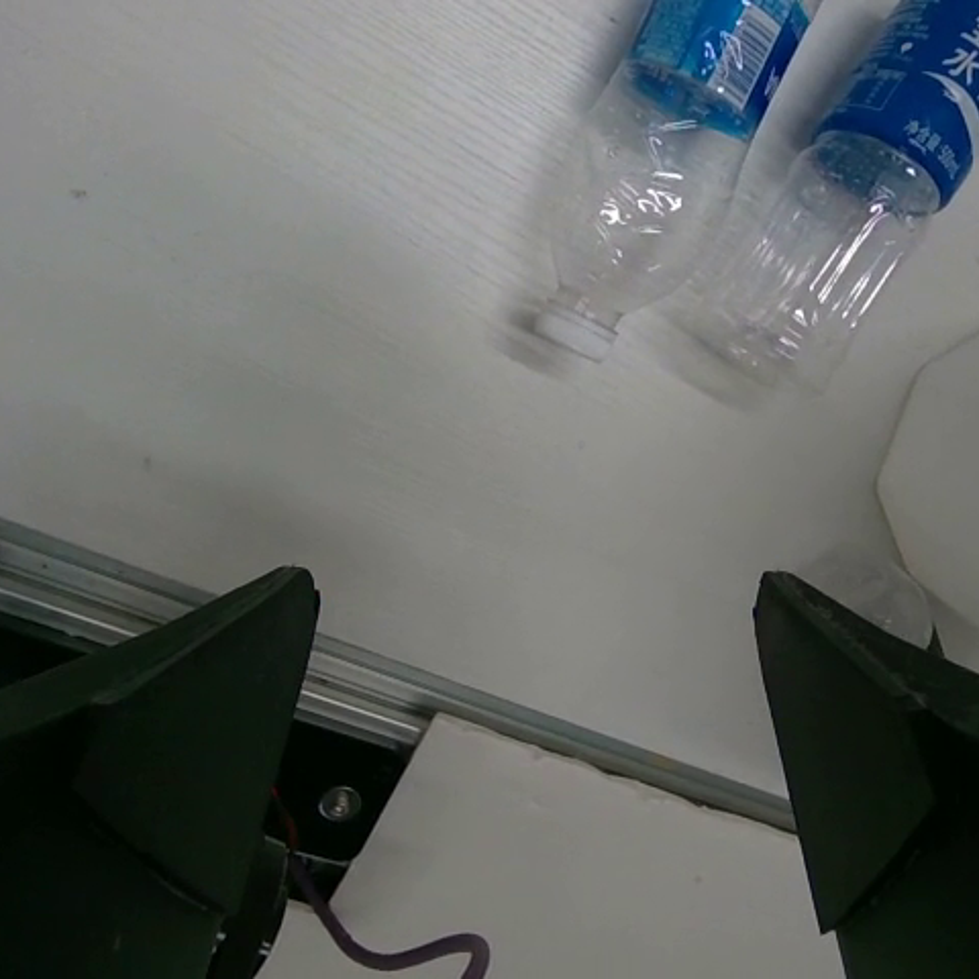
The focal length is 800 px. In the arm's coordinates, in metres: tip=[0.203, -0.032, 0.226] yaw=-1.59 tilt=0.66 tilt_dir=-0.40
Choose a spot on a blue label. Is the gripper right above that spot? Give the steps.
Blue label: at (939, 82)
Going straight down, the gripper lands at: (414, 403)
Offset right in the image ≈ 0.195 m
Offset up in the image ≈ 0.124 m
Image right, in the arm's axes = (cos(yaw), sin(yaw)) = (cos(-1.59), sin(-1.59)) = (-0.019, -1.000)
Image up, in the arm's axes = (-sin(yaw), cos(yaw)) = (1.000, -0.019)
Move = offset right × image right + offset up × image up = 0.195 × (-0.019, -1.000) + 0.124 × (1.000, -0.019) = (0.120, -0.197) m
Target = tip + move = (0.203, -0.032) + (0.120, -0.197) = (0.323, -0.229) m
Length of the move = √(0.120² + (-0.197)²) = 0.231 m
Lined up (within 0.02 m)? 0.231 ≥ 0.02, so no
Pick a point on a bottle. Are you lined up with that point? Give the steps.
Bottle: at (659, 153)
Going straight down, the gripper lands at: (414, 403)
Offset right in the image ≈ 0.104 m
Offset up in the image ≈ 0.102 m
Image right, in the arm's axes = (cos(yaw), sin(yaw)) = (cos(-1.59), sin(-1.59)) = (-0.019, -1.000)
Image up, in the arm's axes = (-sin(yaw), cos(yaw)) = (1.000, -0.019)
Move = offset right × image right + offset up × image up = 0.104 × (-0.019, -1.000) + 0.102 × (1.000, -0.019) = (0.100, -0.106) m
Target = tip + move = (0.203, -0.032) + (0.100, -0.106) = (0.303, -0.138) m
Length of the move = √(0.100² + (-0.106)²) = 0.146 m
Lined up (within 0.02 m)? 0.146 ≥ 0.02, so no
